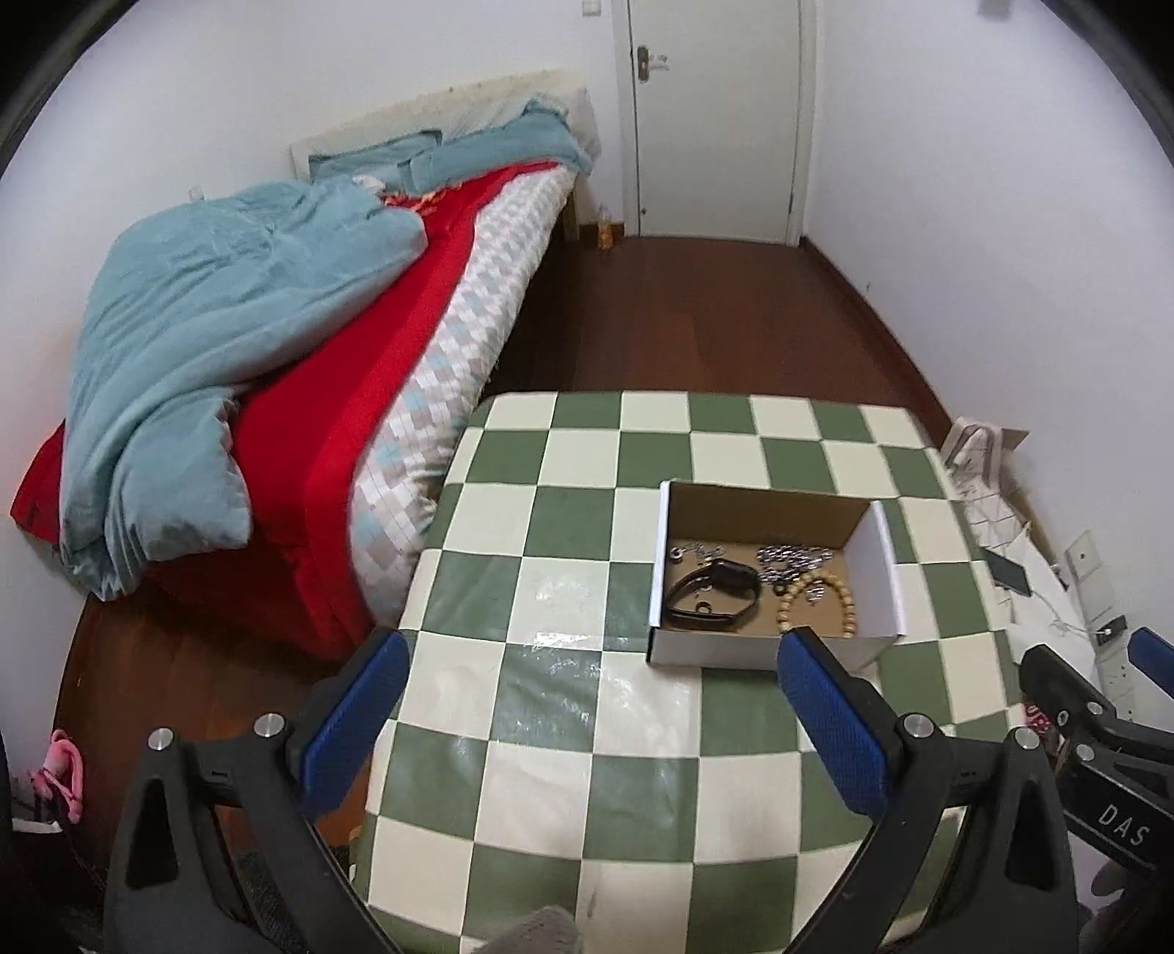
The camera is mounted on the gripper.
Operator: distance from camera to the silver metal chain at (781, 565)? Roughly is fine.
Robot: 36 cm
